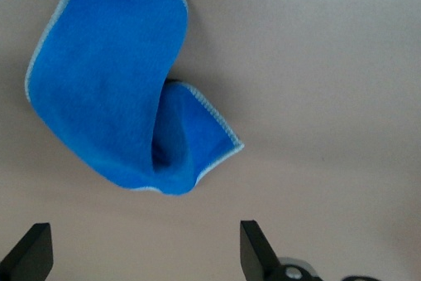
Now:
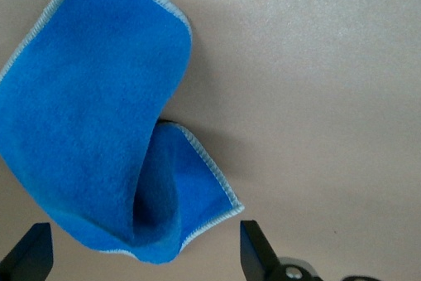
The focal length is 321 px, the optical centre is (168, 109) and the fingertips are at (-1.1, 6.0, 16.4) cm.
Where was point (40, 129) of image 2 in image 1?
[73, 99]
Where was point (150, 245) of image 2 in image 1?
[169, 180]
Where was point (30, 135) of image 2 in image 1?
[66, 104]
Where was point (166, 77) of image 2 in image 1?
[168, 48]
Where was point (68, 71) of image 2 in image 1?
[88, 49]
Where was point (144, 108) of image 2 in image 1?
[152, 75]
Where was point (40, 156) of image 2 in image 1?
[76, 119]
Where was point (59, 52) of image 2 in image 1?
[79, 33]
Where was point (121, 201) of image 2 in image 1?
[142, 148]
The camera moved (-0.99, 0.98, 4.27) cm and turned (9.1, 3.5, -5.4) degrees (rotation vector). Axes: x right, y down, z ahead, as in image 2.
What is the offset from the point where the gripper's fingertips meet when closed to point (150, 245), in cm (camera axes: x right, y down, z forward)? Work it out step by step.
In image 1: (169, 180)
Lens distortion: small, but there's too little parallax to triangulate reliably
Depth by eye ≈ 16.1 cm
Right of the camera = (x - centre x) · depth / focal length = (150 - 168) · 16.1 / 321 = -0.9 cm
Down from the camera = (y - centre y) · depth / focal length = (245 - 109) · 16.1 / 321 = 6.8 cm
From the fingertips = (right, down, depth) - fingertips = (-0.9, 6.8, 16.1) - (-1.1, 6.0, 16.4) = (0.2, 0.8, -0.3) cm
Would the fingertips close on that exact spot? yes
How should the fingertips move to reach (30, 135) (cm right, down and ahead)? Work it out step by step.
In image 1: (66, 104)
Lens distortion: small
With the camera's turn undone = (66, 104) rotated by (-9.1, -3.5, 5.4) degrees = (42, 145)
Shift in x = 42 - 30 = 12 px
Pixels from centre = 42 - 168 = -126 px
Depth = (focal length · move right - pixels from centre · move ahead) / shift = (321 · (-0.99) - (-126) · 4.27) / 12 = (-317.79 - (-538.02)) / 12 = 220.23 / 12 = 18.4 cm
Right of the camera = (x - centre x) · depth / focal length = (30 - 168) · 18.4 / 321 = -7.9 cm
Down from the camera = (y - centre y) · depth / focal length = (135 - 109) · 18.4 / 321 = 1.5 cm
From the fingertips = (right, down, depth) - fingertips = (-7.9, 1.5, 18.4) - (-1.1, 6.0, 16.4) = (-6.8, -4.5, 2.0) cm
Would the fingertips close on that exact spot? no
